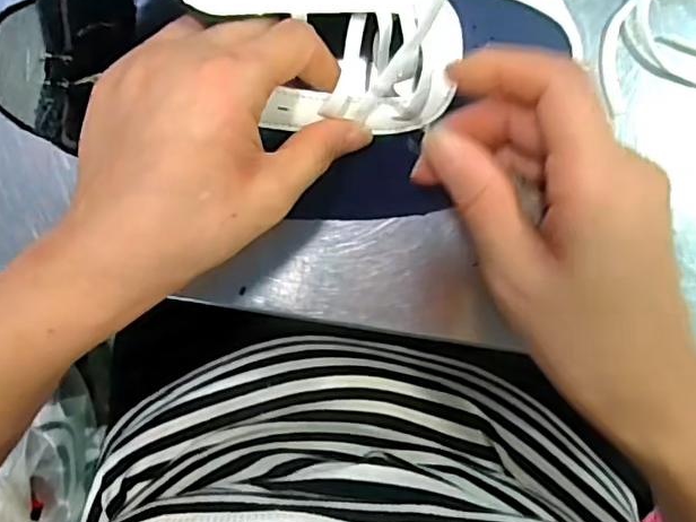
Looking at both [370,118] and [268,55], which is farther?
[370,118]

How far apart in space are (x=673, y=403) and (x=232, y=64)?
187 millimetres

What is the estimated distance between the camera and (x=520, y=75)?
0.220m

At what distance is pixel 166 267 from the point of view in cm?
22.6

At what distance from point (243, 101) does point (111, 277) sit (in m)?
0.078

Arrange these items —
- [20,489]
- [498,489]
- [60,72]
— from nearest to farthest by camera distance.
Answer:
[60,72]
[498,489]
[20,489]

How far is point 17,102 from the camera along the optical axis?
252mm

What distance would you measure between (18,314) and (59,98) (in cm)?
10.2

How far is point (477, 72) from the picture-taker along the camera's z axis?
0.230 metres

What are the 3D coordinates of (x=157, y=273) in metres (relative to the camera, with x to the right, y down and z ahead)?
(-0.068, 0.005, 0.226)

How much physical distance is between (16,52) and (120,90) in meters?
0.054

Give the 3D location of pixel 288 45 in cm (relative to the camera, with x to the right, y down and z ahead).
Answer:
(-2.2, -8.0, 23.6)

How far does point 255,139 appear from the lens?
0.767 ft

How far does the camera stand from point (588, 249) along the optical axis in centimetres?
21.1

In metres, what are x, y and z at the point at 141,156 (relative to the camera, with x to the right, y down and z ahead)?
(-0.074, -0.037, 0.224)

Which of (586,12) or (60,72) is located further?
(586,12)

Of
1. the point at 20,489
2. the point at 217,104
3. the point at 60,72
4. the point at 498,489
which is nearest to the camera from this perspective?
the point at 217,104

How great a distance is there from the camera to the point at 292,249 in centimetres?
33.6

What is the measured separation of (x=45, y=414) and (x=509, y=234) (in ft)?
2.294

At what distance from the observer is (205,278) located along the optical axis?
1.069 ft

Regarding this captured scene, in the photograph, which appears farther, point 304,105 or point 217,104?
point 304,105

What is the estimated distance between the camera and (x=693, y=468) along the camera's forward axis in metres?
0.230

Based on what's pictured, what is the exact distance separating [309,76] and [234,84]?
0.044 metres
